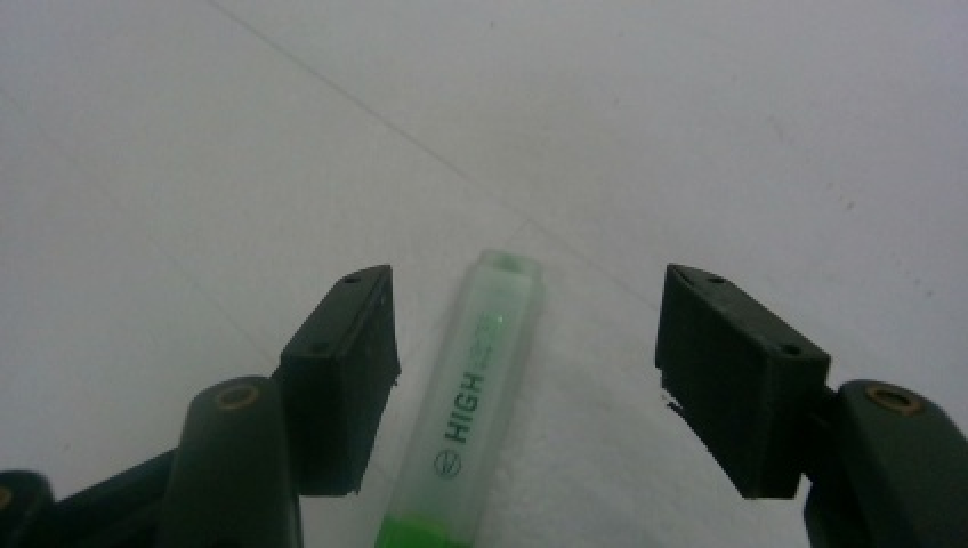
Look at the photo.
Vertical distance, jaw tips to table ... 5 centimetres
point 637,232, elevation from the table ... 0 centimetres
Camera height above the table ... 15 centimetres
